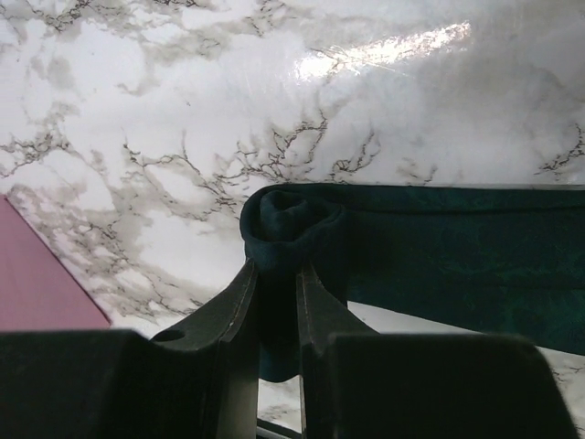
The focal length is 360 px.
For the point at (378,230) versus the point at (35,190), closer to the camera is the point at (378,230).
The direct distance between the point at (378,230) and the point at (207,205) works out to 0.11 m.
Of the two, the point at (38,237) and the point at (159,292), the one nearest the camera is the point at (159,292).
The straight-line distance between the point at (38,237) and the point at (159,292) is 0.16 m.
The camera is separated from the point at (482,247) by 0.15 m.
The distance from the camera to the point at (207,205) is 0.23 m.
